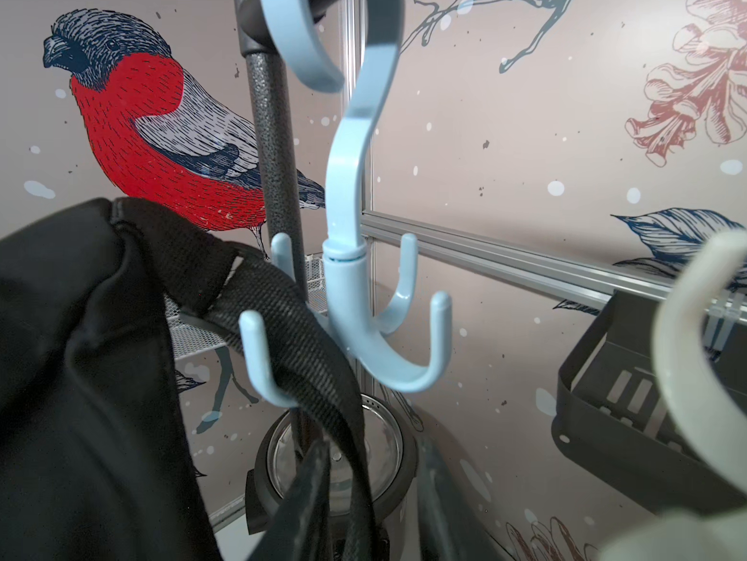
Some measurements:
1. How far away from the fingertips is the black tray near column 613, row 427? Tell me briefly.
Around 7.1 in to the black tray near column 613, row 427.
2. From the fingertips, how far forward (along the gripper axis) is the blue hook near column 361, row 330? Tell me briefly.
Approximately 1.0 in.
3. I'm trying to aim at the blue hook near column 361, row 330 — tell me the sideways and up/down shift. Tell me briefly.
Just 0.2 in left and 0.9 in up.
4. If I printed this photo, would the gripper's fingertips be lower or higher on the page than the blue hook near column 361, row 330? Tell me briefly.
In the photo, the gripper's fingertips appear lower than the blue hook near column 361, row 330.
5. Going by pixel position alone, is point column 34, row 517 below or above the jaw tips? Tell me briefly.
Point column 34, row 517 appears below the jaw tips in the picture.
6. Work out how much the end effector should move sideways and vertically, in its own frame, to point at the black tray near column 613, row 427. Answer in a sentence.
Move the gripper 5.7 in right and 3.1 in down.
